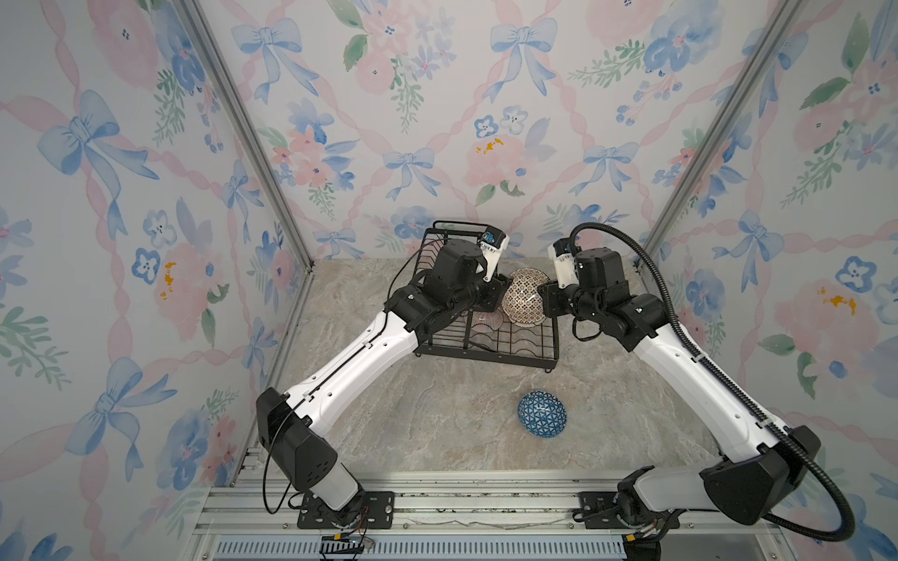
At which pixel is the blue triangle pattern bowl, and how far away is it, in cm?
(541, 413), 88.5 cm
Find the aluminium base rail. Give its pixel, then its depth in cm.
(513, 515), 75.9 cm
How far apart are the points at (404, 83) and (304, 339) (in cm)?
74.8
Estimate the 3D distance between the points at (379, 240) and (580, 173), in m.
0.669
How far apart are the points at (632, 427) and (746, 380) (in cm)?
28.0
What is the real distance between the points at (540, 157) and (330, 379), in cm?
83.0
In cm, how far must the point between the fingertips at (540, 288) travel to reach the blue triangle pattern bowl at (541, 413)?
33.5
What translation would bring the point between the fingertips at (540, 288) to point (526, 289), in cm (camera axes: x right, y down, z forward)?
-2.9, 0.2, 0.7
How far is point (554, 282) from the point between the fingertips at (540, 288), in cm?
9.9
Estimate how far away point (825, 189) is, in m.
0.648
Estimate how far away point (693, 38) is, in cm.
76.3
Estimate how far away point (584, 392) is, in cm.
93.1
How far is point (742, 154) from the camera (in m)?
0.848
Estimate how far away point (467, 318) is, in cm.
82.3
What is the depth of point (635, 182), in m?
1.036
